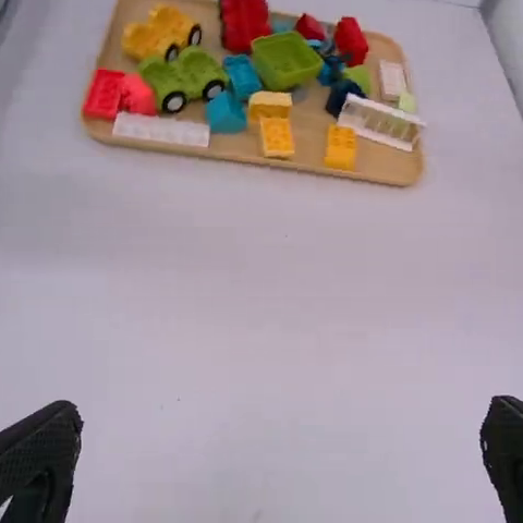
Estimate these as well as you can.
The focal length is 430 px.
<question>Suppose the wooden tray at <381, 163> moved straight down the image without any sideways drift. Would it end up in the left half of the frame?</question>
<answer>no</answer>
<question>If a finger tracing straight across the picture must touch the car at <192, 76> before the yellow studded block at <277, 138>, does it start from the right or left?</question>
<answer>left</answer>
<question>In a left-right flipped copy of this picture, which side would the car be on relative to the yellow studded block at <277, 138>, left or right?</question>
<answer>right</answer>
